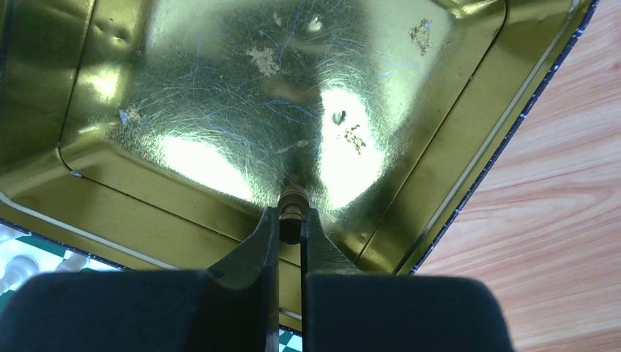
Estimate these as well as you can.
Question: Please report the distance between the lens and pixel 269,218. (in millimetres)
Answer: Somewhere near 123 mm.

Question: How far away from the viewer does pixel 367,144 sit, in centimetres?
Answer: The depth is 16.3 cm.

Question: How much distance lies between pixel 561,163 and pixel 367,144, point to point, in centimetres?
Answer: Best guess: 11.0 cm.

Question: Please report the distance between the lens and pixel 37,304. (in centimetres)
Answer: I'd say 3.1 cm.

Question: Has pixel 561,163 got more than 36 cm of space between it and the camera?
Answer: no

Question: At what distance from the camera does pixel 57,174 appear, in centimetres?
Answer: 13.6 cm from the camera.

